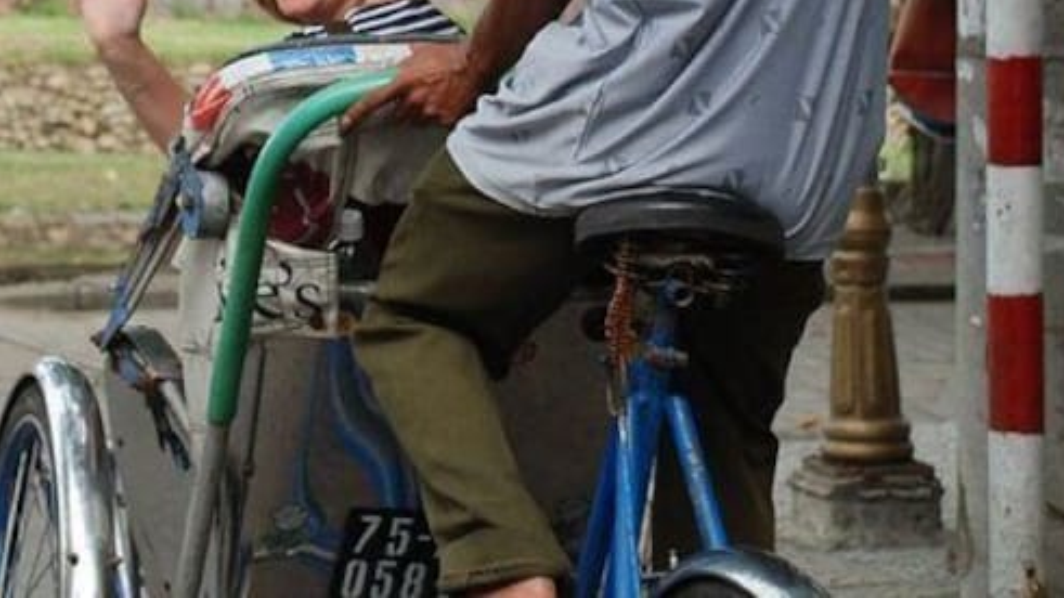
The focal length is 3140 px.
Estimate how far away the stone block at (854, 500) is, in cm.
738.7
